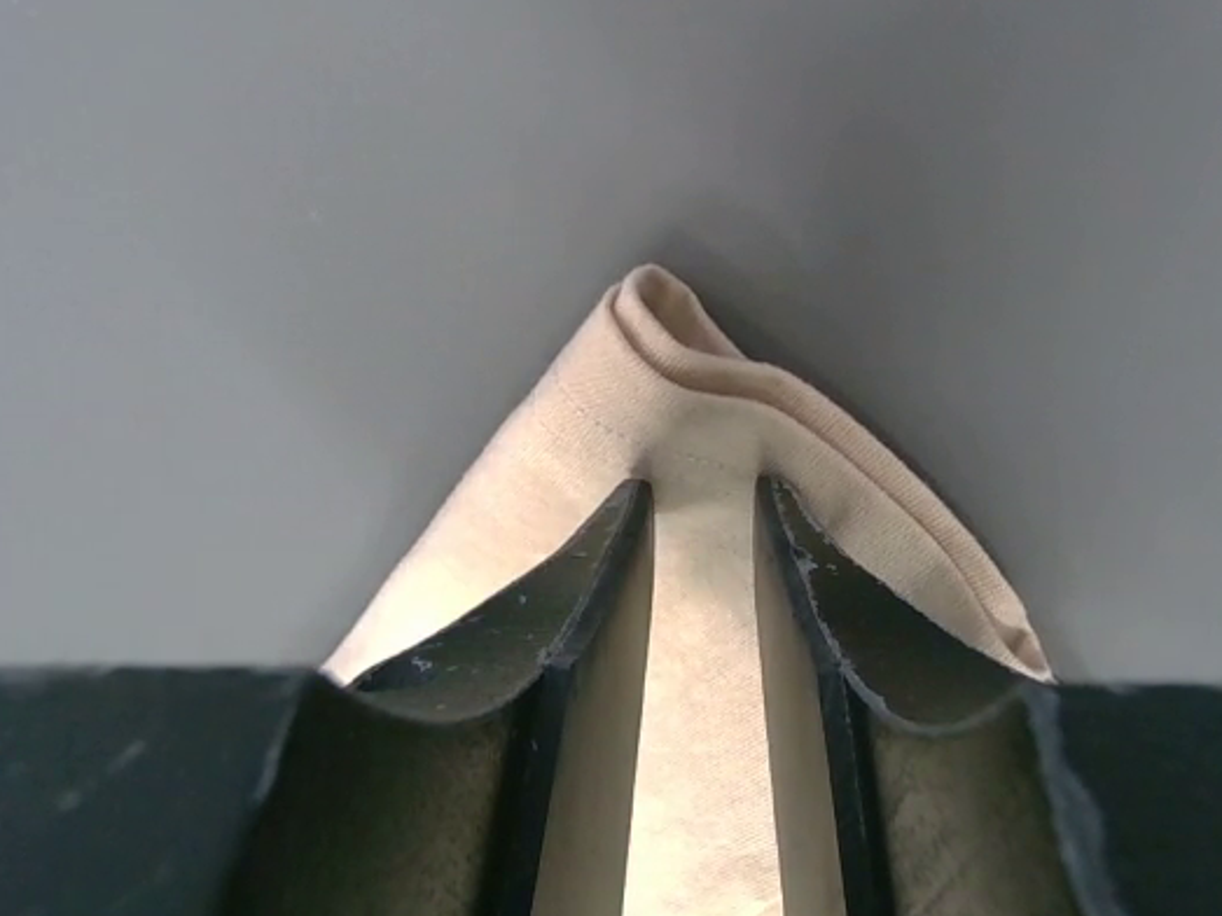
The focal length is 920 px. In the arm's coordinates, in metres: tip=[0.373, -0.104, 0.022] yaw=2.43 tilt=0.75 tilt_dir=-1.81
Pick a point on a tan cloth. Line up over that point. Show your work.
Tan cloth: pixel (650, 396)
Spot straight below the gripper: (703, 498)
Offset right in the picture ≈ -0.006 m
Offset up in the picture ≈ 0.018 m
Picture right, in the arm's axes = (cos(yaw), sin(yaw)) = (cos(2.43), sin(2.43)) = (-0.757, 0.653)
Picture up, in the arm's axes = (-sin(yaw), cos(yaw)) = (-0.653, -0.757)
Move = offset right * picture right + offset up * picture up = -0.006 * (-0.757, 0.653) + 0.018 * (-0.653, -0.757) = (-0.007, -0.018) m
Target = tip + move = (0.373, -0.104) + (-0.007, -0.018) = (0.366, -0.122) m
Length of the move = sqrt((-0.007)^2 + (-0.018)^2) = 0.019 m
Lined up to begin with (within 0.02 m)? 0.019 < 0.02, so yes
